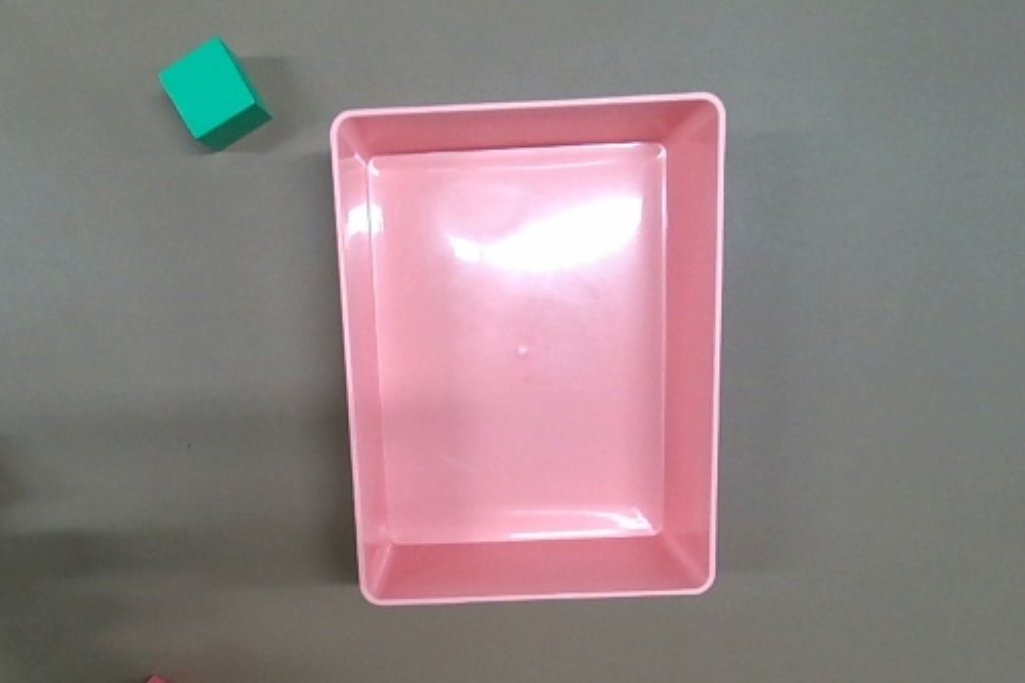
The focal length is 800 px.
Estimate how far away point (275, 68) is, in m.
0.558
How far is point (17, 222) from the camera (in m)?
0.586
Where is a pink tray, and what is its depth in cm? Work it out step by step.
Pixel: (695, 345)
Edges: (526, 103), (546, 597)
Span in pixels = √((546 − 526)² + (597 − 103)²) = 494 px
Actual span ≈ 32.0 cm
Depth = focal length × actual span ÷ span in pixels = 800 × 32.0 ÷ 494 = 51.8 cm
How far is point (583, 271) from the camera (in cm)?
58.4
